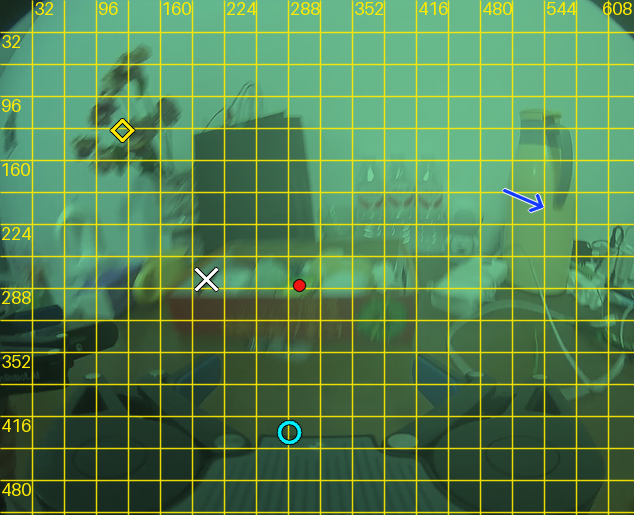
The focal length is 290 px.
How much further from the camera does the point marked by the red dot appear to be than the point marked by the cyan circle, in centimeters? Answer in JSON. {"answer_cm": 22.7}
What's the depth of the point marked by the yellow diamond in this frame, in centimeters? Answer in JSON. {"answer_cm": 72.0}
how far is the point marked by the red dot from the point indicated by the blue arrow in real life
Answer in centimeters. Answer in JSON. {"answer_cm": 41.6}
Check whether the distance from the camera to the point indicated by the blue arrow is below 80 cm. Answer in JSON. {"answer": true}
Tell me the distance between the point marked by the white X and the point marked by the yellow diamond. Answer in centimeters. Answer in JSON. {"answer_cm": 72.8}
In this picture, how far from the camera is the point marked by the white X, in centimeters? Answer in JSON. {"answer_cm": 47.4}
